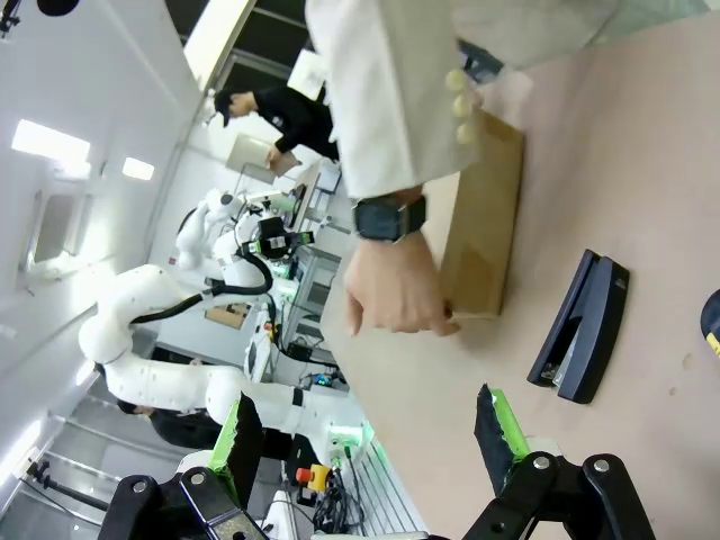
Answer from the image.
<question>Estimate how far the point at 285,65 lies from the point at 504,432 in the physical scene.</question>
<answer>~21 feet</answer>
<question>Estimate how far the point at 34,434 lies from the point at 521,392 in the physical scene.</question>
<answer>~12 feet</answer>
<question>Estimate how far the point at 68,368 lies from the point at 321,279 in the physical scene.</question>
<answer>~9 feet</answer>
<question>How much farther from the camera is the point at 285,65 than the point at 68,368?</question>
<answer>~8 feet</answer>
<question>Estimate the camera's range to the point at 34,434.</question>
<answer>~8 feet</answer>
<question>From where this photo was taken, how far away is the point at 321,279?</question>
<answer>~8 feet</answer>
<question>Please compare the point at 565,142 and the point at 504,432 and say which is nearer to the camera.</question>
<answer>the point at 504,432</answer>
